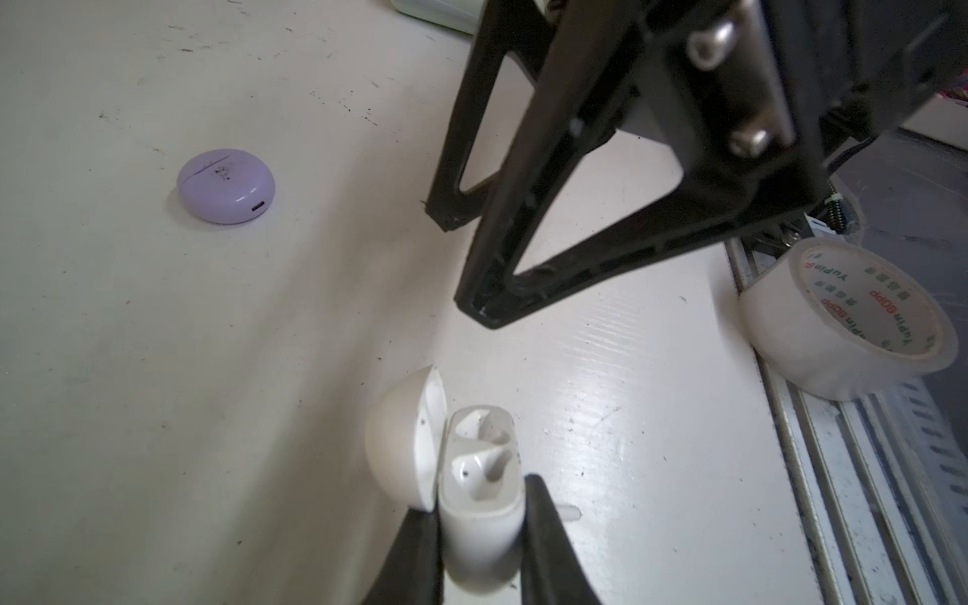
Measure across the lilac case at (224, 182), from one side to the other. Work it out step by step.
Physical size ≈ 4.8 cm
Edges: (220, 148), (231, 225)
Size in the image = sqrt((231 - 220)^2 + (225 - 148)^2) = 78 px
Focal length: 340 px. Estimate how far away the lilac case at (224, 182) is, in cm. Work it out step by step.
Depth = focal length * physical size / size in the image = 340 * 4.8 / 78 = 20.9 cm
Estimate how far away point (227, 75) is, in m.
0.280
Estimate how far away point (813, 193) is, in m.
0.068
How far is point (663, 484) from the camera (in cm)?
17.9
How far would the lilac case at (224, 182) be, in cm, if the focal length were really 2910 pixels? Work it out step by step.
Depth = focal length * physical size / size in the image = 2910 * 4.8 / 78 = 179.1 cm
